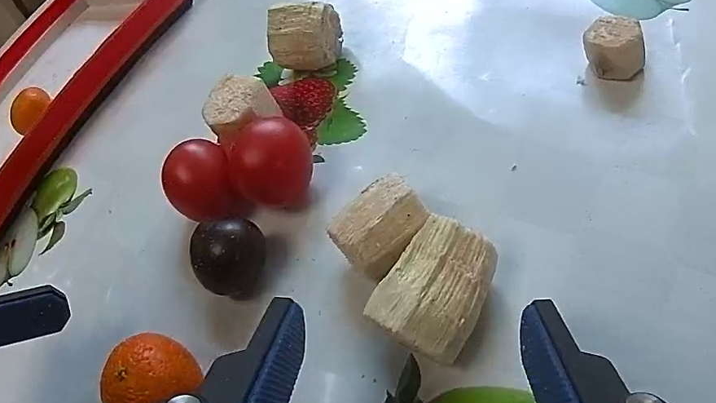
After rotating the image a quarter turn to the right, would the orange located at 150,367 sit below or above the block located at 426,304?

Above.

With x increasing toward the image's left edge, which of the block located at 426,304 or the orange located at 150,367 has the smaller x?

The block.

